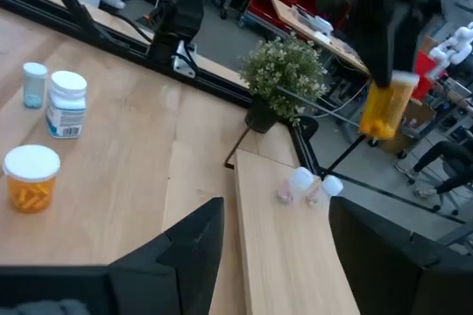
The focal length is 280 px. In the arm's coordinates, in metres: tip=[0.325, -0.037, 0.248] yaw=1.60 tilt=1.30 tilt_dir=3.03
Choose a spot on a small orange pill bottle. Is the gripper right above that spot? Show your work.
Small orange pill bottle: at (32, 161)
Where the gripper would land: below the image
Error right in the image ≈ -0.157 m
Error up in the image ≈ 0.142 m
Image right, in the arm's axes = (cos(yaw), sin(yaw)) = (cos(1.60), sin(1.60)) = (-0.029, 1.000)
Image up, in the arm's axes = (-sin(yaw), cos(yaw)) = (-1.000, -0.029)
Move = error right · image right + error up · image up = -0.157 · (-0.029, 1.000) + 0.142 · (-1.000, -0.029) = (-0.137, -0.161) m
Target = tip + move = (0.325, -0.037) + (-0.137, -0.161) = (0.188, -0.198) m
Distance to move = √((-0.137)² + (-0.161)²) = 0.211 m
Lined up (within 0.02 m)? 0.211 ≥ 0.02, so no
